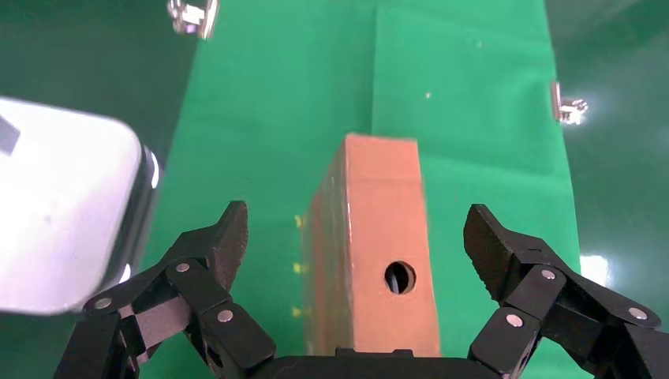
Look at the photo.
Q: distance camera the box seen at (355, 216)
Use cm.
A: 20.4 cm
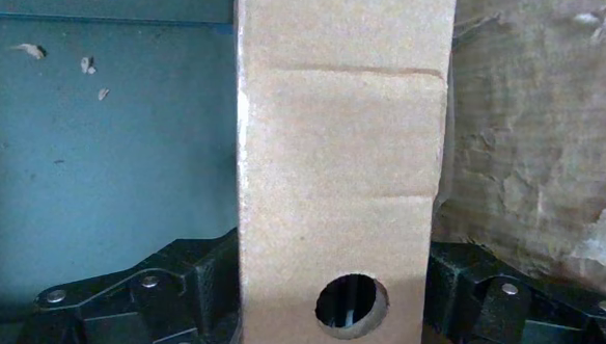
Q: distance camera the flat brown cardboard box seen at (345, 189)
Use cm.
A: 12.1 cm
